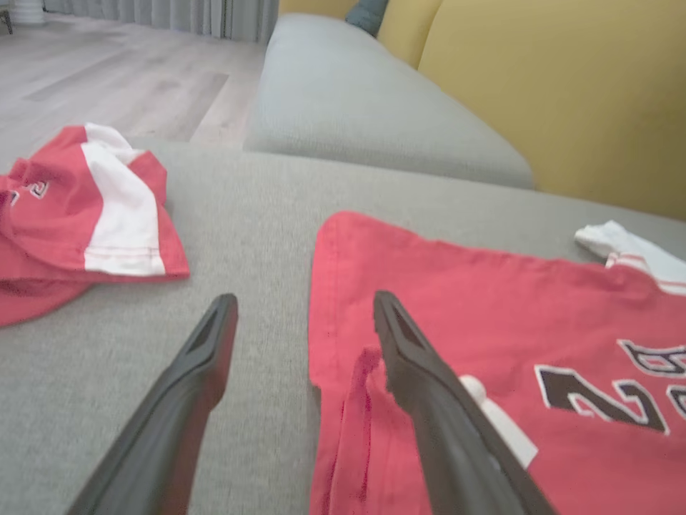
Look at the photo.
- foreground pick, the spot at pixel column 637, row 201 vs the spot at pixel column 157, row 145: the spot at pixel column 157, row 145
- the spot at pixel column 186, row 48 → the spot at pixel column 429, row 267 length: 302.2 cm
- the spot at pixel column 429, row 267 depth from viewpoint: 27.9 cm
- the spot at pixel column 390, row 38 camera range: 190.2 cm
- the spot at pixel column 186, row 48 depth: 253.7 cm
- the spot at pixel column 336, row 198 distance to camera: 34.9 cm
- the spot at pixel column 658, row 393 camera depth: 23.7 cm
